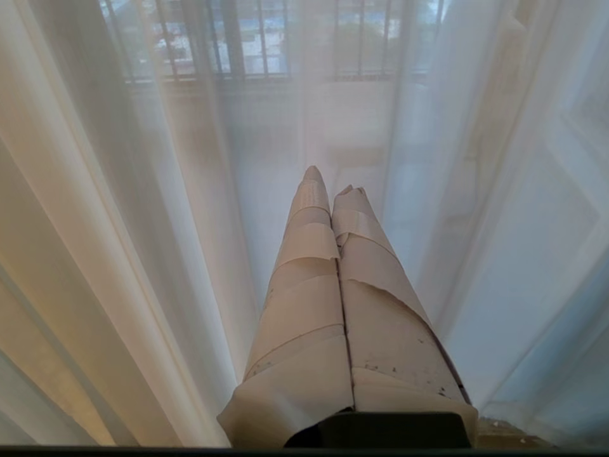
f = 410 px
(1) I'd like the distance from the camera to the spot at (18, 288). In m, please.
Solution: 0.591 metres
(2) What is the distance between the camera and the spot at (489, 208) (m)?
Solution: 0.631 metres
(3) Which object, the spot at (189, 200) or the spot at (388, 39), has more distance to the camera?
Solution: the spot at (189, 200)
